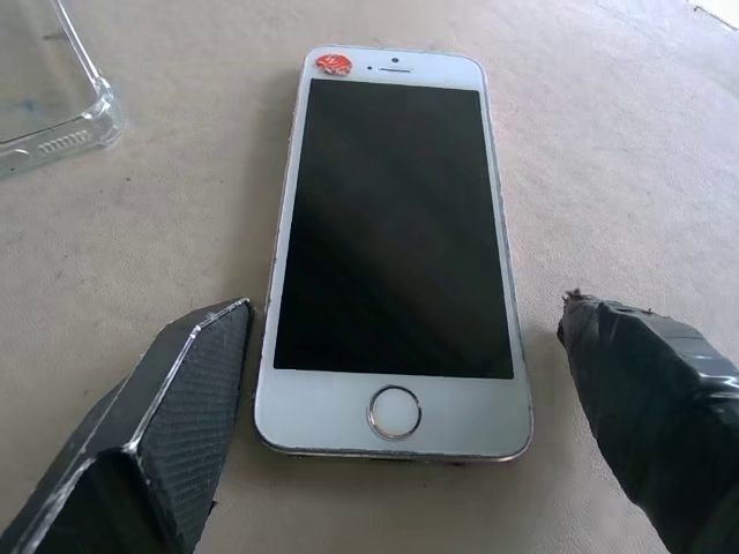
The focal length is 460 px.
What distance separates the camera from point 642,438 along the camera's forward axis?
0.069 m

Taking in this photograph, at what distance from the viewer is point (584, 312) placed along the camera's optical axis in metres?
0.087

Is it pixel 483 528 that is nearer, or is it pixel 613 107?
pixel 483 528

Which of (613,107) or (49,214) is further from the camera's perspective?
(613,107)

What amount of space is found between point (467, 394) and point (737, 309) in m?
0.084

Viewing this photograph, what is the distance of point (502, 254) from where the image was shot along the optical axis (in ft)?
0.352

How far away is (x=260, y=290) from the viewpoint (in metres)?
0.108

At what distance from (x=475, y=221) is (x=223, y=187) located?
66mm

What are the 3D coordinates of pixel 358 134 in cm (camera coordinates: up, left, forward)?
(3.8, 0.1, 12.3)

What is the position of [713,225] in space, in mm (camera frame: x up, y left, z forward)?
(15, -103, 132)

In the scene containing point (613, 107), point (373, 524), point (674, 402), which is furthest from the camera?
point (613, 107)

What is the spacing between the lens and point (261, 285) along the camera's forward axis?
0.109m

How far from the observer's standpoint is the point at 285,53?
0.155m

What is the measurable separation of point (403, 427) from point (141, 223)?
0.081 m

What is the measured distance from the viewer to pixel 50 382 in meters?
0.093

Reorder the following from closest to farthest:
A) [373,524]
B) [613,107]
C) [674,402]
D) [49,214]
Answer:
1. [674,402]
2. [373,524]
3. [49,214]
4. [613,107]

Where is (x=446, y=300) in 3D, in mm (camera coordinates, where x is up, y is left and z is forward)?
(-5, -18, 101)

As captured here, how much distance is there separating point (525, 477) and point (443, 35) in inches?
5.97

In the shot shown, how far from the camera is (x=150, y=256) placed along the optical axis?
0.109 m

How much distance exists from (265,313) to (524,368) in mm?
55

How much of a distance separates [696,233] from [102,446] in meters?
0.152

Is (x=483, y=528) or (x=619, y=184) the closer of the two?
(x=483, y=528)

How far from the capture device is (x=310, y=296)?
98mm
